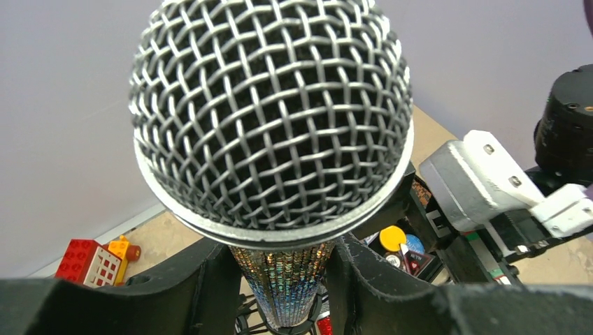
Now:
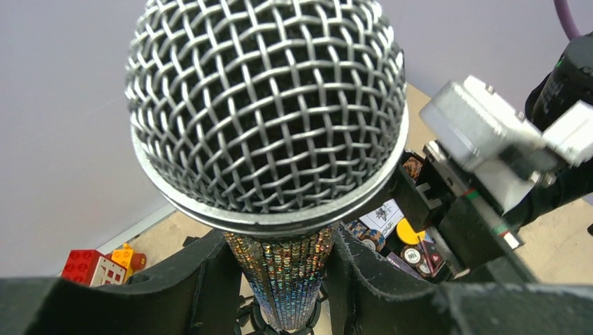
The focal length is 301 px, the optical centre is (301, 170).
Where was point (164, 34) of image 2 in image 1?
moved
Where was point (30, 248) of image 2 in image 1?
[32, 235]
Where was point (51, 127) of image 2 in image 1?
[59, 124]
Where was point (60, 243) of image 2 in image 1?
[60, 231]
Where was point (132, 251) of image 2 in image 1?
[128, 243]
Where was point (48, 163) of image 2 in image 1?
[55, 157]
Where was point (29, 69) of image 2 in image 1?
[44, 72]
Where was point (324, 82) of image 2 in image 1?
moved
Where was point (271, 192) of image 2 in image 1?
moved
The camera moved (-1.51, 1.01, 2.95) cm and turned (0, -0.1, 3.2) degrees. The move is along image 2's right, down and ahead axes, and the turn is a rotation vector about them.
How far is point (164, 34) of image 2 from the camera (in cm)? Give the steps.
Match in image 1: it moved, so can't triangulate
Depth by eye ≈ 5.0 cm
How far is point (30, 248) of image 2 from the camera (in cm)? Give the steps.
Match in image 1: (32, 235)
Lens distortion: small
With the camera's turn undone = (32, 235) rotated by (0, 0.1, -3.2) degrees = (37, 250)
Disparity in x = 37 − 30 = 7 px, too small to triangulate
Depth by eye ≈ 45.2 cm
